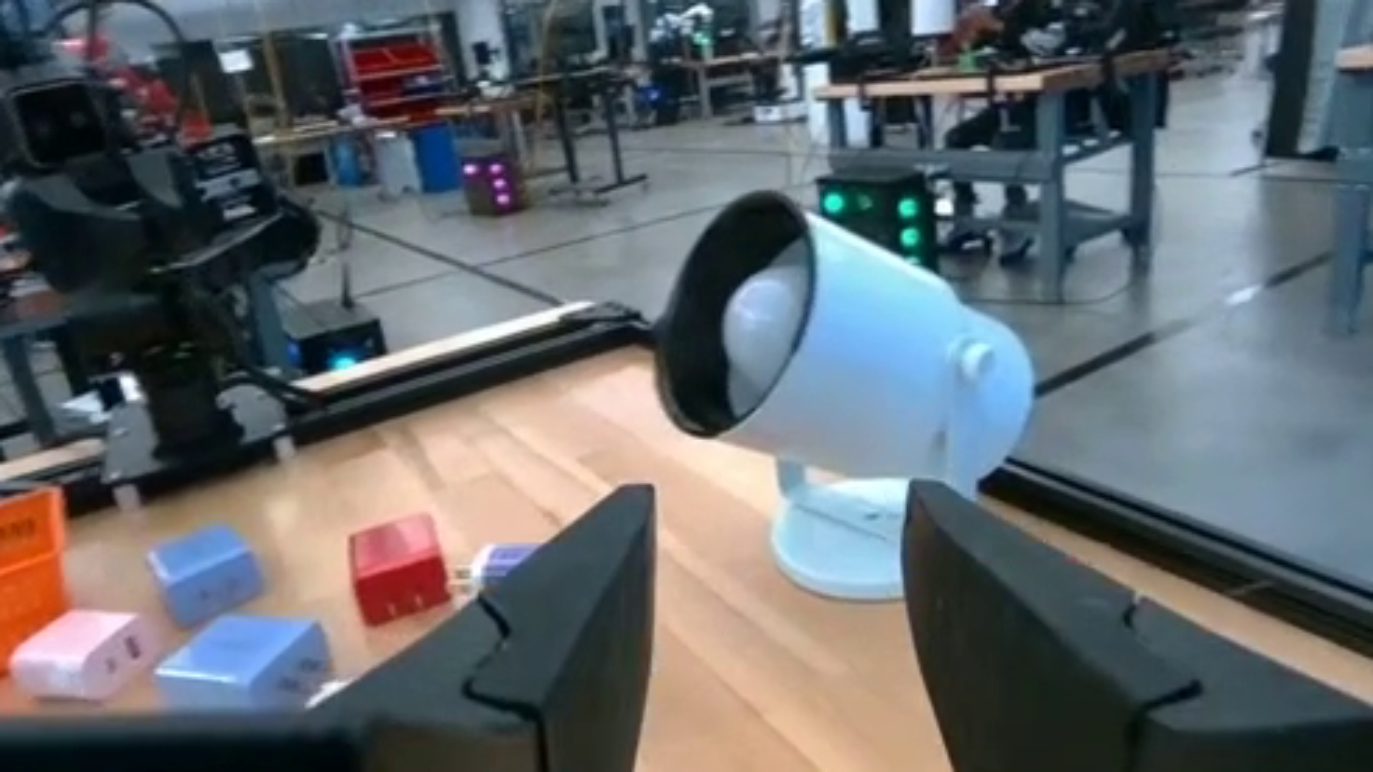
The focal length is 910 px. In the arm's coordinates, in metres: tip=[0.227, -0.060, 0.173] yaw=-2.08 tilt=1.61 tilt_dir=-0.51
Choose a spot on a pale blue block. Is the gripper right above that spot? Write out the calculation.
Pale blue block: at (250, 667)
Spot straight below the gripper: below the picture
Error right in the picture ≈ -0.235 m
Error up in the picture ≈ 0.232 m
Picture right, in the arm's axes = (cos(yaw), sin(yaw)) = (cos(-2.08), sin(-2.08)) = (-0.487, -0.873)
Picture up, in the arm's axes = (-sin(yaw), cos(yaw)) = (0.873, -0.487)
Move = error right × picture right + error up × picture up = -0.235 × (-0.487, -0.873) + 0.232 × (0.873, -0.487) = (0.317, 0.092) m
Goal = tip + move = (0.227, -0.060) + (0.317, 0.092) = (0.544, 0.032) m
Length of the move = √(0.317² + 0.092²) = 0.330 m
Lined up (within 0.02 m)? 0.330 ≥ 0.02, so no
